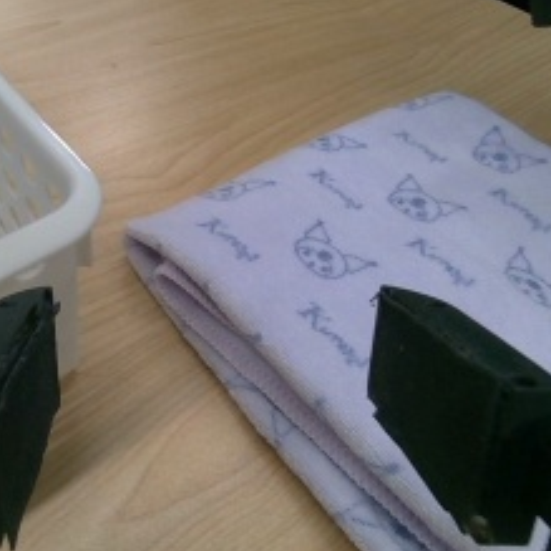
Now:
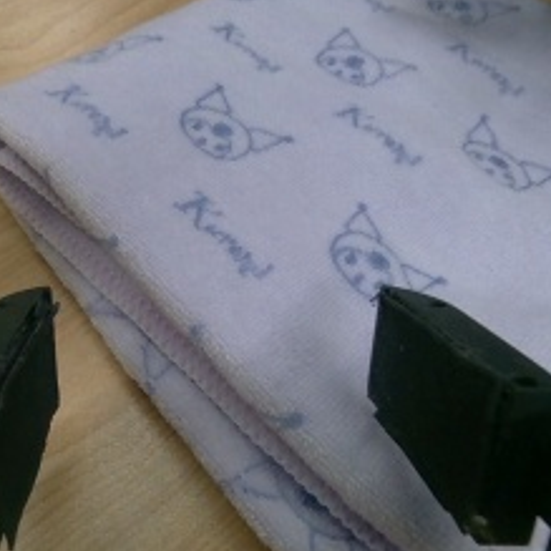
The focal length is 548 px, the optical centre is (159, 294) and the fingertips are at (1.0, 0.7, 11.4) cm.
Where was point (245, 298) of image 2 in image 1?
[352, 380]
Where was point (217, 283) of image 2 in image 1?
[332, 369]
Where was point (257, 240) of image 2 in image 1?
[357, 339]
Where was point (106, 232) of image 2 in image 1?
[252, 330]
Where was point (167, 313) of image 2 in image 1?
[297, 389]
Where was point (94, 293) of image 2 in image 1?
[233, 371]
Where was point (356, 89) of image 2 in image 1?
[421, 224]
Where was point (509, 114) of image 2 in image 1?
[540, 246]
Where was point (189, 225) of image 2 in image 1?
[309, 327]
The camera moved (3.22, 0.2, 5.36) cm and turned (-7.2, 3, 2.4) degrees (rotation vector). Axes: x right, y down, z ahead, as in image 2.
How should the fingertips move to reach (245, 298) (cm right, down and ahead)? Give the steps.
Match in image 1: (352, 380)
Lens distortion: small
With the camera's turn undone = (352, 380) rotated by (7.2, -3, -2.4) degrees = (320, 302)
Shift in x = 320 − 245 = 75 px
Pixels from centre = 320 − 159 = 161 px
Depth = (focal length × move right − pixels from centre × move ahead) / shift = (548 × 3.22 − 161 × 5.36) / 75 = (1764.56 − 862.96) / 75 = 901.6 / 75 = 12.0 cm
Right of the camera = (x − centre x) × depth / focal length = (245 − 159) × 12.0 / 548 = 1.9 cm
Down from the camera = (y − centre y) × depth / focal length = (298 − 294) × 12.0 / 548 = 0.1 cm
Offset = (right, down, depth) − fingertips = (1.9, 0.1, 12.0) − (1.0, 0.7, 11.4) = (0.9, -0.6, 0.6) cm
Would closing now pinch that exact spot? maybe
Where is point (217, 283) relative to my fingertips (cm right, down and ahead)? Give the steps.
Match in image 1: (332, 369)
Lens distortion: small
With the camera's turn undone = (332, 369) rotated by (7.2, -3, -2.4) degrees = (301, 293)
Shift in x = 301 − 217 = 84 px
Pixels from centre = 301 − 159 = 142 px
Depth = (focal length × move right − pixels from centre × move ahead) / shift = (548 × 3.22 − 142 × 5.36) / 84 = (1764.56 − 761.12) / 84 = 1003.44 / 84 = 11.9 cm
Right of the camera = (x − centre x) × depth / focal length = (217 − 159) × 11.9 / 548 = 1.3 cm
Down from the camera = (y − centre y) × depth / focal length = (283 − 294) × 11.9 / 548 = -0.2 cm
Offset = (right, down, depth) − fingertips = (1.3, -0.2, 11.9) − (1.0, 0.7, 11.4) = (0.3, -0.9, 0.5) cm
Would closing now pinch that exact spot? maybe
